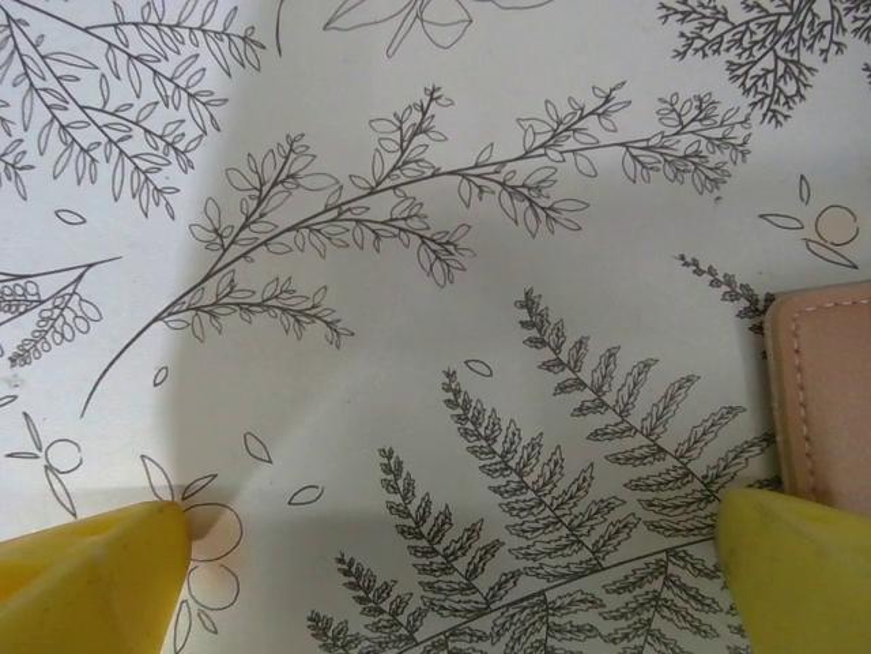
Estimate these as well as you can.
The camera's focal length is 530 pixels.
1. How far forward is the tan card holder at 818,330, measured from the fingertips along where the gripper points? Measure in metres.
0.010 m.
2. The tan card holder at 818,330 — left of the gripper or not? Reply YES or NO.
NO.
